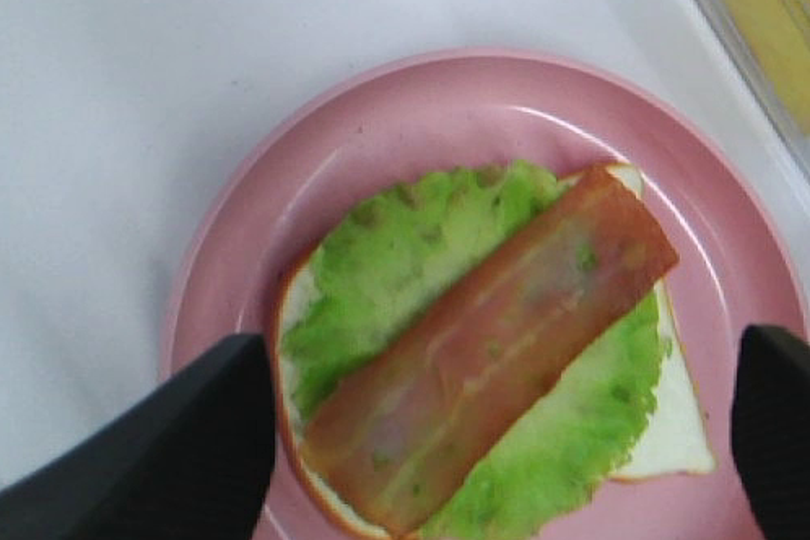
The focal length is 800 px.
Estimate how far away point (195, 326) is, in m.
0.232
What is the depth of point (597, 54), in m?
0.315
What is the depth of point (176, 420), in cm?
9.0
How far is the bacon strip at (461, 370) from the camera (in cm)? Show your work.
Real size ≈ 12.4 cm
Edges: (341, 495), (631, 195)
Size in pixels = sqrt((631 - 341)^2 + (495 - 195)^2) = 417 px
Depth = focal length * real size / size in pixels = 800 * 12.4 / 417 = 23.8 cm
